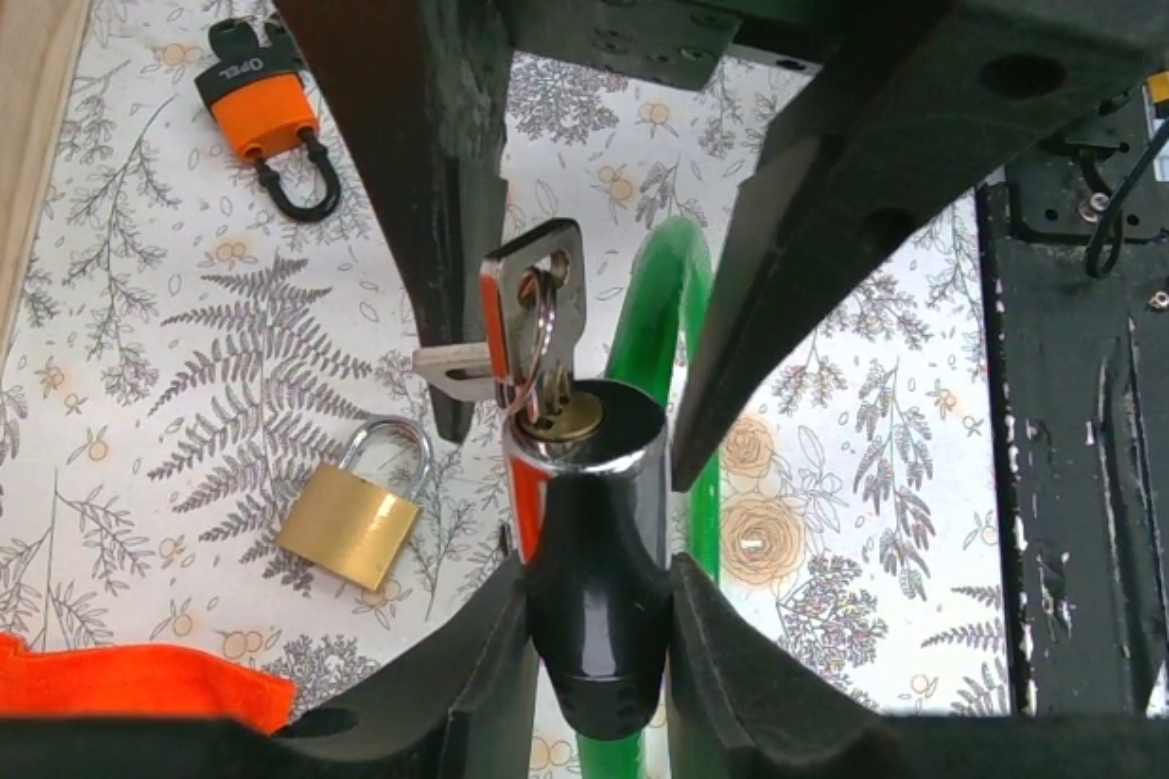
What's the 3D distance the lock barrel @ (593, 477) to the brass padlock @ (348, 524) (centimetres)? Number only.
25.7
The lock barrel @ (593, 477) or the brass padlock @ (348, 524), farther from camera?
brass padlock
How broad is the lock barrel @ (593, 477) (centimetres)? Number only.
2.0
